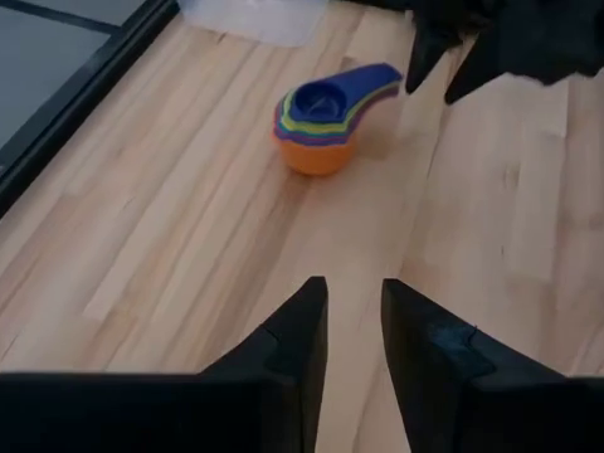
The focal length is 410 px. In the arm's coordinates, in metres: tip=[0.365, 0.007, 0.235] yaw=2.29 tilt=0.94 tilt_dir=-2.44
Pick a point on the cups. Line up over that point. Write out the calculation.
Cups: at (320, 120)
Going straight down, the gripper lands at: (333, 432)
Offset right in the image ~ -0.012 m
Offset up in the image ~ 0.247 m
Image right, in the arm's axes = (cos(yaw), sin(yaw)) = (cos(2.29), sin(2.29)) = (-0.659, 0.752)
Image up, in the arm's axes = (-sin(yaw), cos(yaw)) = (-0.752, -0.659)
Move = offset right * image right + offset up * image up = -0.012 * (-0.659, 0.752) + 0.247 * (-0.752, -0.659) = (-0.178, -0.172) m
Goal = tip + move = (0.365, 0.007) + (-0.178, -0.172) = (0.187, -0.165) m
Length of the move = sqrt((-0.178)**2 + (-0.172)**2) = 0.248 m
Lined up already (within 0.02 m)? 0.248 >= 0.02, so no
